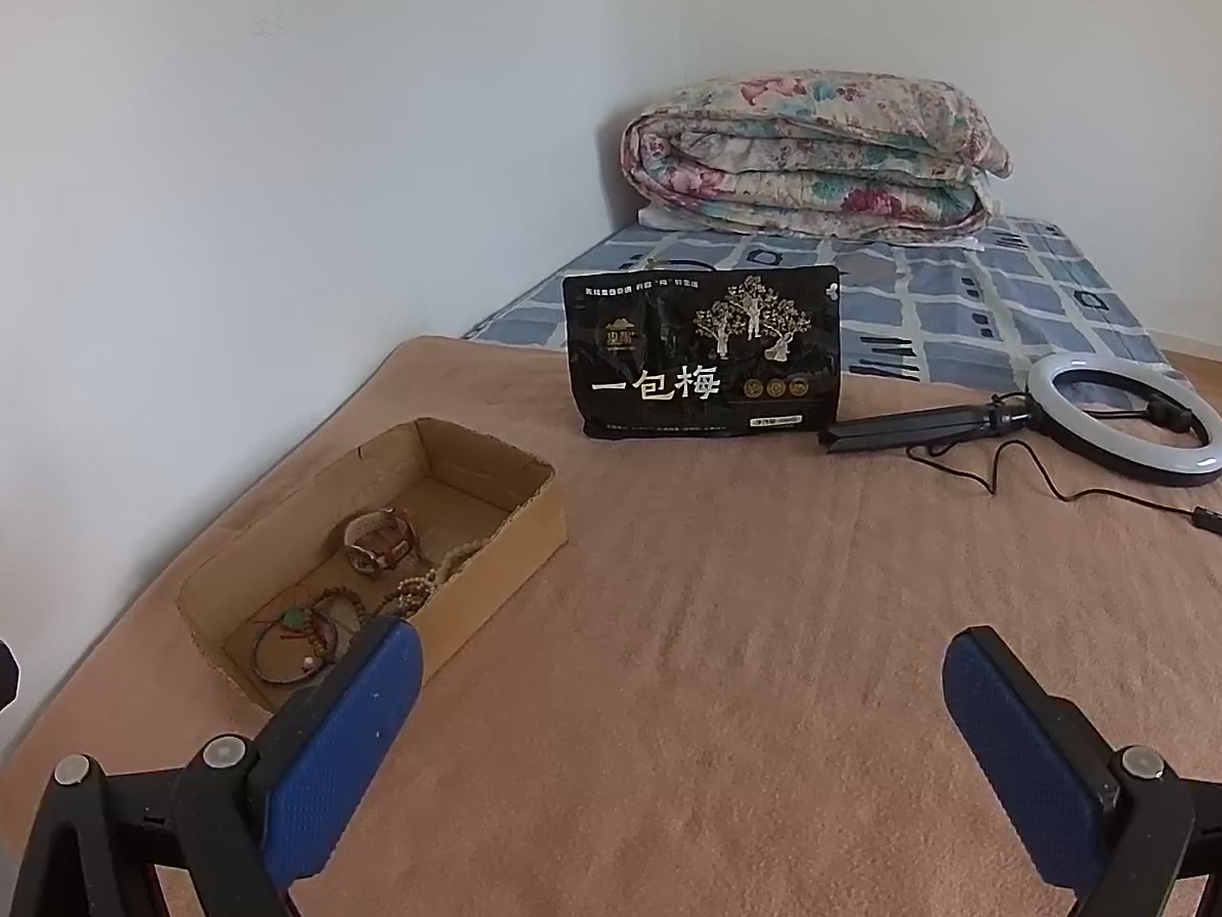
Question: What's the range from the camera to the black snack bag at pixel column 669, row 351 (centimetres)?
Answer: The black snack bag at pixel column 669, row 351 sits about 54.0 cm away.

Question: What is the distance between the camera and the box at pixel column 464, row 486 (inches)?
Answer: About 19.8 in.

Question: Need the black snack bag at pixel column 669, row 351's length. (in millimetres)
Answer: I'd say 234 mm.

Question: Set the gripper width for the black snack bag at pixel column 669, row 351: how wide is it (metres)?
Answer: 0.146 m wide.

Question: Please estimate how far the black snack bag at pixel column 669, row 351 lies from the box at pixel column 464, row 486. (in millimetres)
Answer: Around 208 mm.

